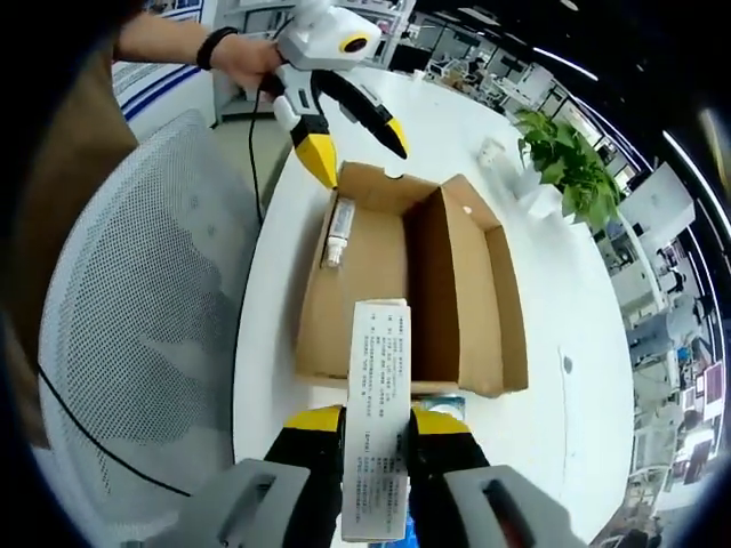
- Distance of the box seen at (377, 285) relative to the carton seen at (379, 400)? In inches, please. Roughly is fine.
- about 10 inches
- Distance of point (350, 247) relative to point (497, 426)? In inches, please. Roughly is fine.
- about 14 inches
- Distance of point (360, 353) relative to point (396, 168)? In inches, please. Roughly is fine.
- about 19 inches
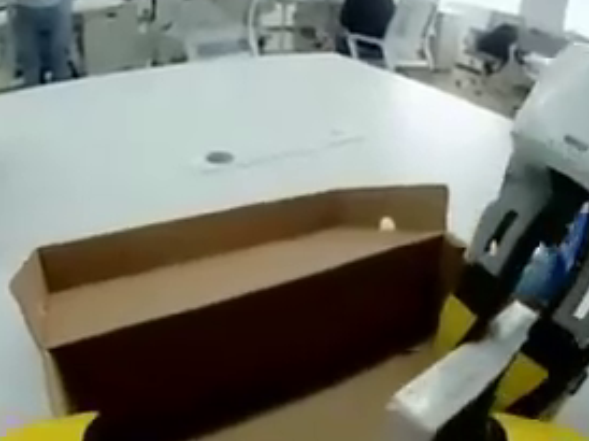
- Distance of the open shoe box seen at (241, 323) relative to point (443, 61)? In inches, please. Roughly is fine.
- about 191 inches
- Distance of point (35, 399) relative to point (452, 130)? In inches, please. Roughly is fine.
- about 32 inches
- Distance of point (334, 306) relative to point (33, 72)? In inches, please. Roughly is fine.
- about 112 inches
